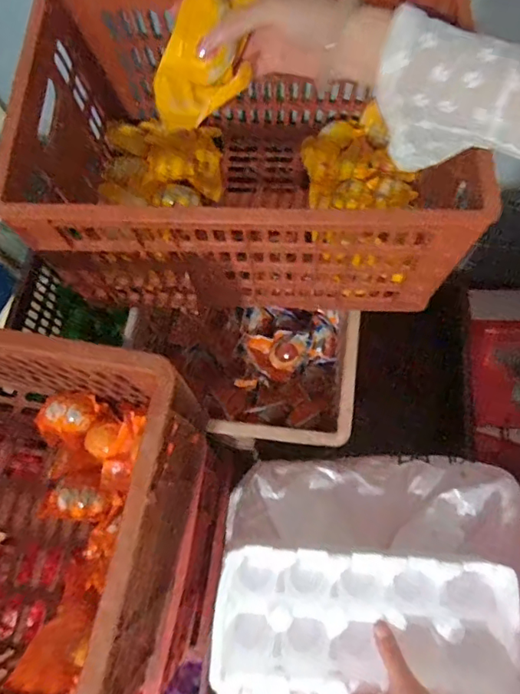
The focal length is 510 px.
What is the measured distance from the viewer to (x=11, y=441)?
2.144 ft

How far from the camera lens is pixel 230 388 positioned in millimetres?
807

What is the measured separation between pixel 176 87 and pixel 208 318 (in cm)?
44.3

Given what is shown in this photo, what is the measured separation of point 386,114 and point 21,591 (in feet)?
2.030

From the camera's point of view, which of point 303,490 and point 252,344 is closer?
point 303,490

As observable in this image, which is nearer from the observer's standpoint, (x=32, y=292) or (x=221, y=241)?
(x=221, y=241)

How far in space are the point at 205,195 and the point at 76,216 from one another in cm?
28.3

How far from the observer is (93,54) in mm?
609

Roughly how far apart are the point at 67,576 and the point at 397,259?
502 millimetres

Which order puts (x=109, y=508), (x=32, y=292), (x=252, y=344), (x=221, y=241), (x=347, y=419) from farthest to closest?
1. (x=32, y=292)
2. (x=252, y=344)
3. (x=347, y=419)
4. (x=109, y=508)
5. (x=221, y=241)

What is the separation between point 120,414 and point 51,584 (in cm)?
19.4

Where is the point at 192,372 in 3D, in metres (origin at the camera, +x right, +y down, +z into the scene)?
(-0.104, 0.038, 0.801)

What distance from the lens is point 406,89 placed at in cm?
38.2

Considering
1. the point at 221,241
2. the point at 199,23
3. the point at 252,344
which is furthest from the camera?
the point at 252,344

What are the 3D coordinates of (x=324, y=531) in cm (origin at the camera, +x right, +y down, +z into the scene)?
(7.2, 20.3, 58.0)

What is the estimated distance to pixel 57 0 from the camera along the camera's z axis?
540 millimetres

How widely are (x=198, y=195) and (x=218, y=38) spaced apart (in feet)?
1.085

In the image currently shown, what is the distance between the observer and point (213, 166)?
29.02 inches

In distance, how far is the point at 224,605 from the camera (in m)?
0.520

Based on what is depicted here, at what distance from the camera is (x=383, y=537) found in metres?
0.575

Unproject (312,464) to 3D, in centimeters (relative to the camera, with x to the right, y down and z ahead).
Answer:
(6.3, 13.7, 61.2)

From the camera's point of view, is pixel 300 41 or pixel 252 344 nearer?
pixel 300 41

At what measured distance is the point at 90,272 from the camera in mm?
620
